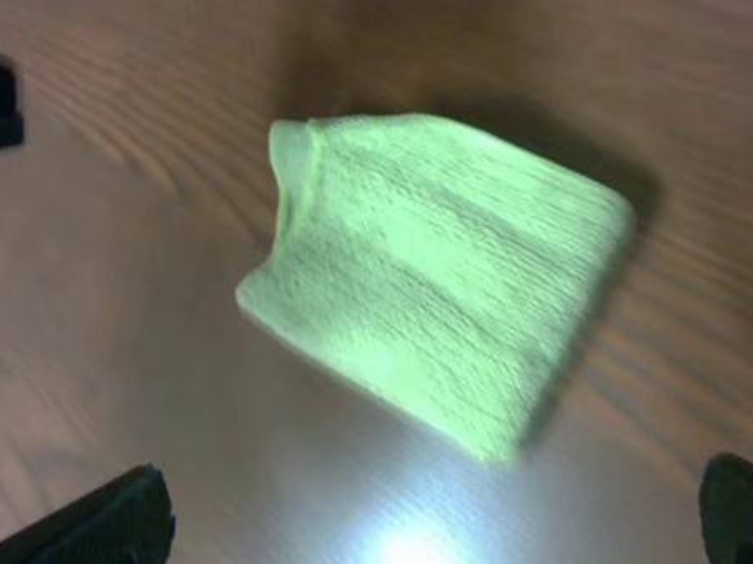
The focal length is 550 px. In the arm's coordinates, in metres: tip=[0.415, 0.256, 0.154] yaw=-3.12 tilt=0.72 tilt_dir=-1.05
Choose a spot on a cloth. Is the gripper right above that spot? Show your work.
Cloth: pixel (424, 284)
Going straight down, the gripper lands at: (567, 445)
Error right in the image ≈ -0.052 m
Error up in the image ≈ 0.068 m
Image right, in the arm's axes = (cos(yaw), sin(yaw)) = (cos(-3.12), sin(-3.12)) = (-1.000, -0.022)
Image up, in the arm's axes = (-sin(yaw), cos(yaw)) = (0.022, -1.000)
Move = error right * image right + error up * image up = -0.052 * (-1.000, -0.022) + 0.068 * (0.022, -1.000) = (0.053, -0.067) m
Goal = tip + move = (0.415, 0.256) + (0.053, -0.067) = (0.468, 0.189) m
Distance to move = sqrt(0.053^2 + (-0.067)^2) = 0.085 m
Lined up (within 0.02 m)? 0.085 >= 0.02, so no
